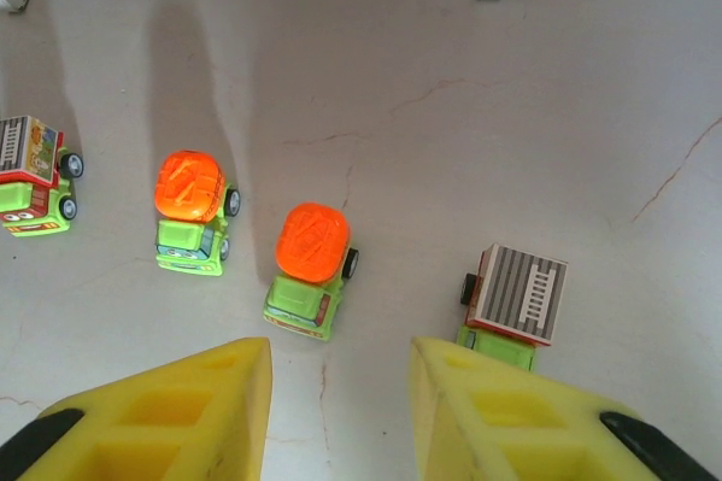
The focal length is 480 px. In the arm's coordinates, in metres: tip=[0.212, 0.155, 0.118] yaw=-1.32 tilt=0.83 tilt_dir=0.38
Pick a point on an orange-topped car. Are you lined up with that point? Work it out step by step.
Orange-topped car: pixel (316, 257)
Spot straight below the gripper: (376, 363)
Gap right in the image ≈ -0.019 m
Gap up in the image ≈ 0.037 m
Image right, in the arm's axes = (cos(yaw), sin(yaw)) = (cos(-1.32), sin(-1.32)) = (0.248, -0.969)
Image up, in the arm's axes = (-sin(yaw), cos(yaw)) = (0.969, 0.248)
Move = gap right × image right + gap up × image up = -0.019 × (0.248, -0.969) + 0.037 × (0.969, 0.248) = (0.031, 0.028) m
New position = tip + move = (0.212, 0.155) + (0.031, 0.028) = (0.243, 0.183) m
Length of the move = √(0.031² + 0.028²) = 0.042 m
Lined up (within 0.02 m)? 0.042 ≥ 0.02, so no
